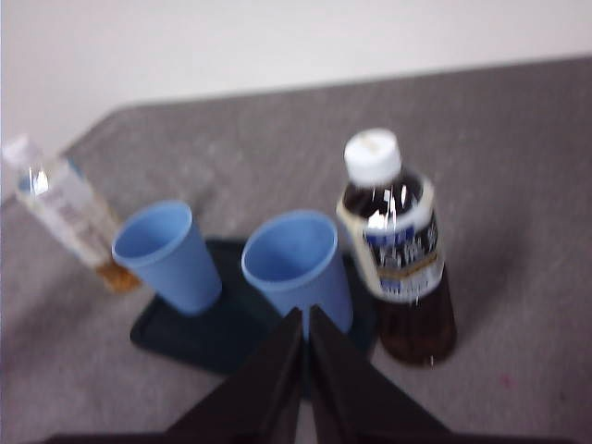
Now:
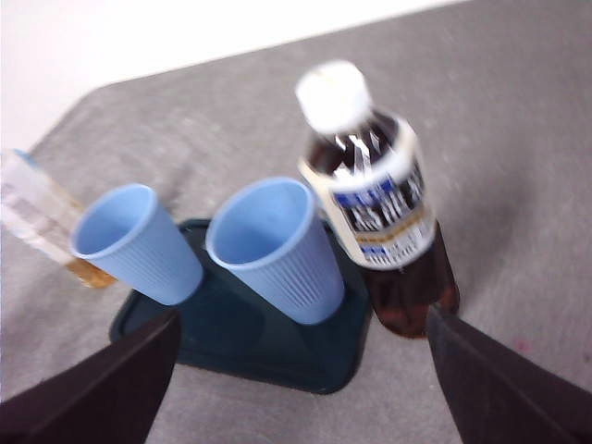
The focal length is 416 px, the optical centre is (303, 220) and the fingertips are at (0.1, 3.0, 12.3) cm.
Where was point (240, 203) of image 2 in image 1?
[270, 231]
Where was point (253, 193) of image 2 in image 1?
[283, 224]
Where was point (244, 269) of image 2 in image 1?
[273, 290]
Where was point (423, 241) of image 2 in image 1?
[433, 281]
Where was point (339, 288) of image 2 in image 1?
[349, 314]
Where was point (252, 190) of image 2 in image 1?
[283, 220]
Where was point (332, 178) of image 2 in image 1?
[367, 221]
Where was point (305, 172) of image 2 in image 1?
[341, 213]
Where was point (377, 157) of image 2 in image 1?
[405, 209]
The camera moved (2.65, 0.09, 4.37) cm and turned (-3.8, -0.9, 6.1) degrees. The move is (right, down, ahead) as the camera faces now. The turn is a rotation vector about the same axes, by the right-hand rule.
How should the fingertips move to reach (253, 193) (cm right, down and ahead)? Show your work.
Same point in image 1: (283, 224)
Lens distortion: small
With the camera's turn undone = (283, 224) rotated by (3.8, 0.9, -6.1) degrees = (289, 198)
Disparity in x = 289 - 253 = 36 px
Pixels from centre = 289 - 303 = -14 px
Depth = (focal length * move right - pixels from centre * move ahead) / disparity = (416 * 2.65 - (-14) * 4.37) / 36 = (1102.4 - (-61.18)) / 36 = 1163.58 / 36 = 32.3 cm
Right of the camera = (x - centre x) * depth / focal length = (253 - 303) * 32.3 / 416 = -3.9 cm
Down from the camera = (y - centre y) * depth / focal length = (193 - 220) * 32.3 / 416 = -2.1 cm
Offset = (right, down, depth) - fingertips = (-3.9, -2.1, 32.3) - (0.1, 3.0, 12.3) = (-4.0, -5.1, 20.0) cm
Would closing now pinch that exact spot? no
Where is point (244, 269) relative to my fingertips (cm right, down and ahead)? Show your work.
Same point in image 1: (273, 290)
Lens distortion: small
With the camera's turn undone = (273, 290) rotated by (3.8, 0.9, -6.1) degrees = (286, 264)
Disparity in x = 286 - 244 = 42 px
Pixels from centre = 286 - 303 = -17 px
Depth = (focal length * move right - pixels from centre * move ahead) / disparity = (416 * 2.65 - (-17) * 4.37) / 42 = (1102.4 - (-74.29)) / 42 = 1176.69 / 42 = 28.0 cm
Right of the camera = (x - centre x) * depth / focal length = (244 - 303) * 28.0 / 416 = -4.0 cm
Down from the camera = (y - centre y) * depth / focal length = (269 - 220) * 28.0 / 416 = 3.3 cm
Offset = (right, down, depth) - fingertips = (-4.0, 3.3, 28.0) - (0.1, 3.0, 12.3) = (-4.1, 0.3, 15.7) cm
Would closing now pinch that exact spot? no
